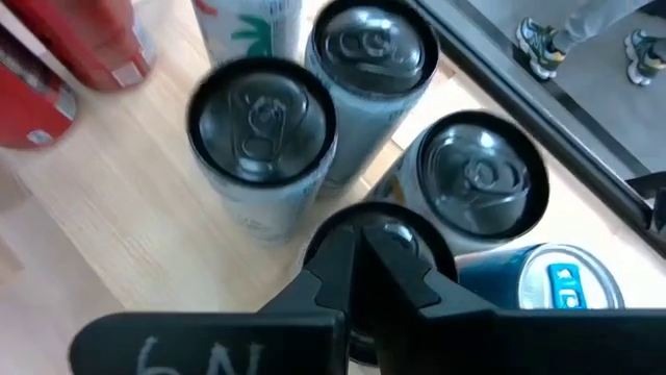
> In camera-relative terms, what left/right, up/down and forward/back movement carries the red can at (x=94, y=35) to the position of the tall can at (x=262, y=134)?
Right: 12.9 cm, then down: 7.8 cm, then back: 9.4 cm.
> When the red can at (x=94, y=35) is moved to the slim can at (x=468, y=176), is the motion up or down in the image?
Down.
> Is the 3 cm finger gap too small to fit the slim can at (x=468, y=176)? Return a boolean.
True
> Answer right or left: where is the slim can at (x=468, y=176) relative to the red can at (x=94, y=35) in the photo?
Right.
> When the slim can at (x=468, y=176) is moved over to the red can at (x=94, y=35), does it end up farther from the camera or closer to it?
Farther.
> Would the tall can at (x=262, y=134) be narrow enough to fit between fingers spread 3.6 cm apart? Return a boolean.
False
